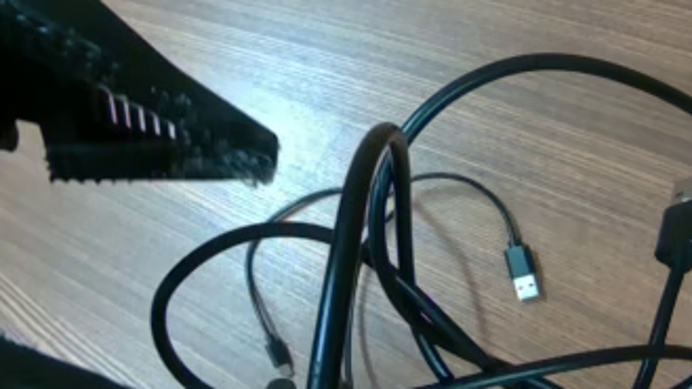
Relative to the camera, the spot at column 34, row 24 sits at a depth of 162 mm.
The spot at column 51, row 280 has a depth from the camera of 513 mm.
The camera is separated from the spot at column 672, row 51 by 406 mm.
In the depth comparison of the spot at column 169, row 51 and the spot at column 276, row 219, the closer one is the spot at column 276, row 219.
